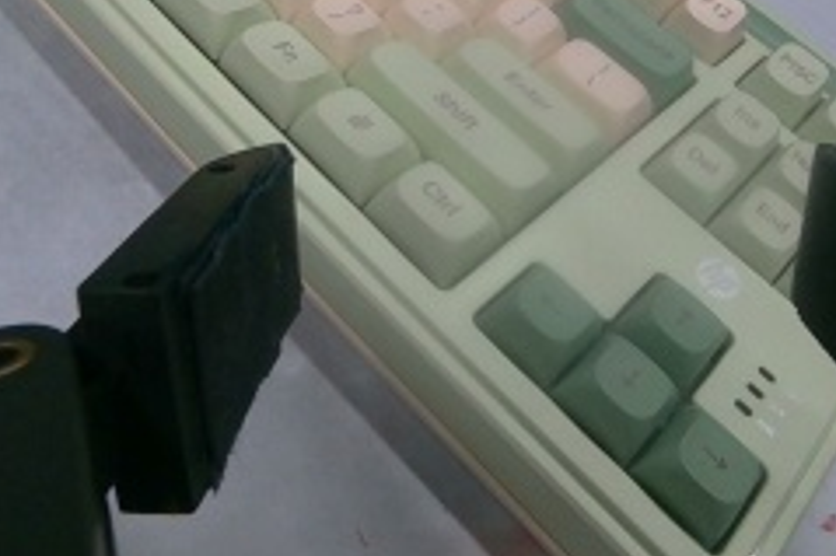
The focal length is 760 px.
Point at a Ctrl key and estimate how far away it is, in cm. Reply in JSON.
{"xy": [424, 211], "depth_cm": 14.5}
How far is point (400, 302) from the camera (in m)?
0.141
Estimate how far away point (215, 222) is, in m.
0.077
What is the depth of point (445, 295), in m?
0.144
